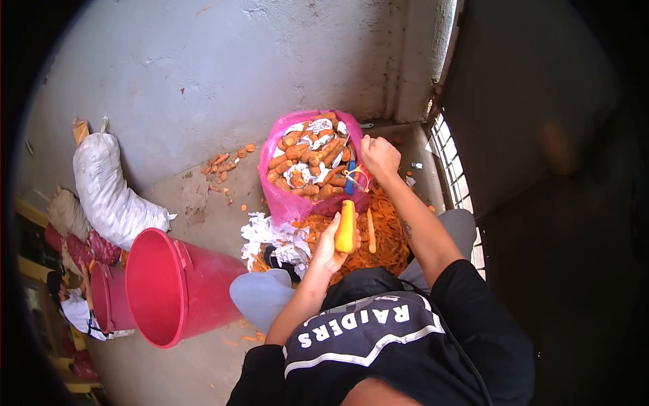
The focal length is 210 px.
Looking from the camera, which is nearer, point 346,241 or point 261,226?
point 346,241

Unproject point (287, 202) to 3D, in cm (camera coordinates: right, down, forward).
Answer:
(-15.3, -3.4, 69.5)

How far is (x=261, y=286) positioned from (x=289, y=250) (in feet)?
1.216

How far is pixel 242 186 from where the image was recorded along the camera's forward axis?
45.44 inches

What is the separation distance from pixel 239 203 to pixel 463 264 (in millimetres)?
1142

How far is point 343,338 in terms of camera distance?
0.238m

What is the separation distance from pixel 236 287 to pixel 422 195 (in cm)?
92.2

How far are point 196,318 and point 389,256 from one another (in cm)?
79.2

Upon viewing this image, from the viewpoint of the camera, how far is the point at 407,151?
1094 millimetres

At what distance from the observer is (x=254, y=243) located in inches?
39.46

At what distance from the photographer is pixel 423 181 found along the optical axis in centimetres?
101.1

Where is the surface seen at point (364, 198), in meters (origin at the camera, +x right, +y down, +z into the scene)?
(0.140, -0.062, 0.901)

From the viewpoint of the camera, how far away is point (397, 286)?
42.5cm

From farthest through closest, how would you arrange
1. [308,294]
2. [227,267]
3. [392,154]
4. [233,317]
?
[227,267], [233,317], [392,154], [308,294]

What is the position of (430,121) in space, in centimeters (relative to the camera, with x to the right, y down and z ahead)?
(56.9, -52.5, 101.5)

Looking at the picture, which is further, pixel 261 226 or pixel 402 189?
pixel 261 226

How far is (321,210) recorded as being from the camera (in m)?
0.860

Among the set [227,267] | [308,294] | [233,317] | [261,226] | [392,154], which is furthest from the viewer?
[261,226]

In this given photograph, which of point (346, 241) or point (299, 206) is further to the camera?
point (299, 206)

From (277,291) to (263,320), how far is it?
0.093 meters

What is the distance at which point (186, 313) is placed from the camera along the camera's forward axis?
449 mm

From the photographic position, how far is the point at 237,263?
3.109 feet

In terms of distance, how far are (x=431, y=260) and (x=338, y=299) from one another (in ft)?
0.709
